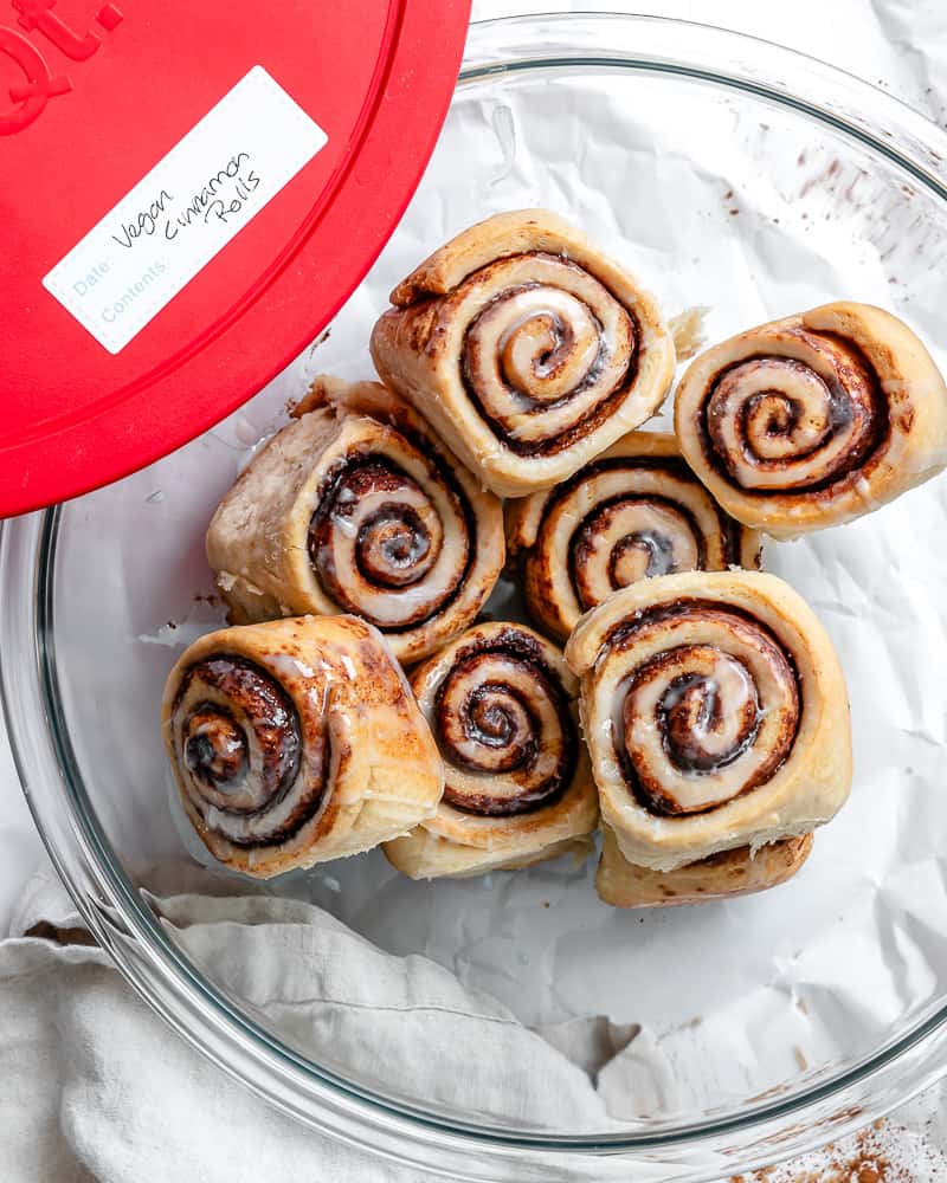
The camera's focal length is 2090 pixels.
Tell me how wide the cinnamon roll seen at 710,716 is. Give it in m. Answer in JSON.
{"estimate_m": 0.072}
how long is the white label on lid
Give it in m. Answer in JSON.
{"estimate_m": 0.072}
Can you tell how far the cinnamon roll seen at 710,716 is from the camera (m)? Answer in JSON.
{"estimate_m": 0.523}
